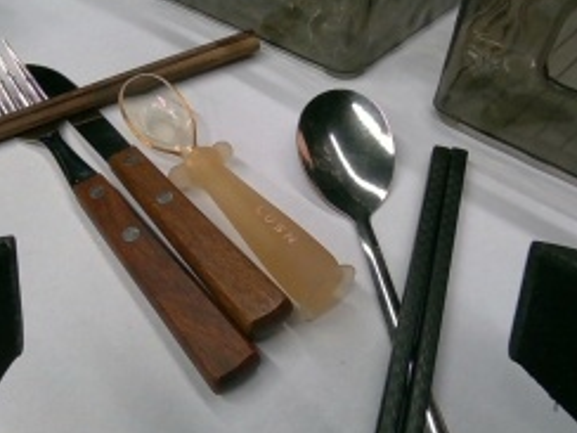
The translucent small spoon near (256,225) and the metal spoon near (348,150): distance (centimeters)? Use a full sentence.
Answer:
The metal spoon near (348,150) lies at a distance from the translucent small spoon near (256,225) of about 5cm.
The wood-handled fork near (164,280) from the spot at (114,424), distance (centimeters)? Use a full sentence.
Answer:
The distance from the wood-handled fork near (164,280) to the spot at (114,424) is 4cm.
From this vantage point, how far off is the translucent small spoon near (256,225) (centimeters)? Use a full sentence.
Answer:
The depth at the translucent small spoon near (256,225) is 17cm.
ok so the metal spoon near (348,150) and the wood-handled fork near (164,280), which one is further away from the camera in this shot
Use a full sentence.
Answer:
Between the metal spoon near (348,150) and the wood-handled fork near (164,280), the one lying at greater depth is the metal spoon.
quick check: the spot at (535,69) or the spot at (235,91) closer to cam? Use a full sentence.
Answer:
Weighing the spot at (535,69) against the spot at (235,91) for camera distance, the nearer is the spot at (535,69).
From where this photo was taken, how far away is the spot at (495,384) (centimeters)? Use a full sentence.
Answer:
The camera is separated from the spot at (495,384) by 15cm.
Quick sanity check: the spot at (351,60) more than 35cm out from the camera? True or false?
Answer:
False.
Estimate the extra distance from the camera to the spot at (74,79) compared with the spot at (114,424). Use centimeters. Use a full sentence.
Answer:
The spot at (74,79) is more remote from the camera than the spot at (114,424) by 11cm.
